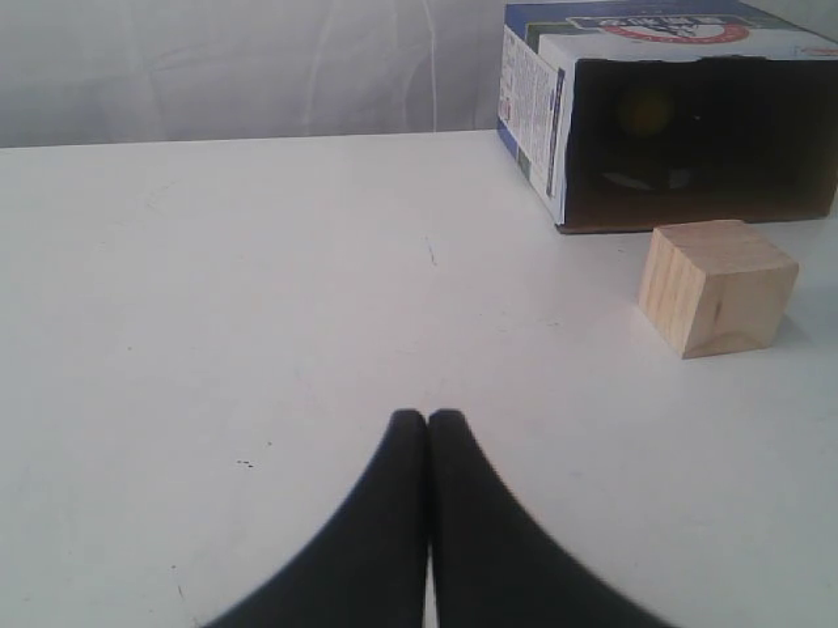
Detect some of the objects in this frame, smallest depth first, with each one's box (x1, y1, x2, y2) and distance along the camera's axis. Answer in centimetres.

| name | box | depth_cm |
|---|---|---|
| wooden block | [639, 220, 799, 358] | 35.7 |
| cardboard box | [498, 0, 838, 233] | 45.2 |

